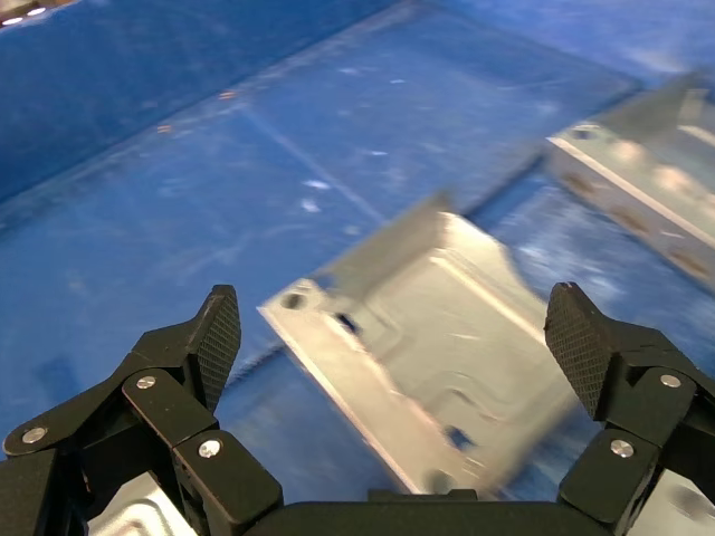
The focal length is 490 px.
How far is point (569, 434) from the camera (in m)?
0.184
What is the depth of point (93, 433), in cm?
9.8
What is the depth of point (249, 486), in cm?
7.7
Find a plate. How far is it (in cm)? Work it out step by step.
Location: (436, 357)
Edges: (356, 246), (524, 459)
Span in the image = sqrt((524 - 356)**2 + (459 - 246)**2) = 271 px
Actual span ~ 11.5 cm
Distance from the camera = focal length * actual span / span in the image = 490 * 11.5 / 271 = 20.8 cm
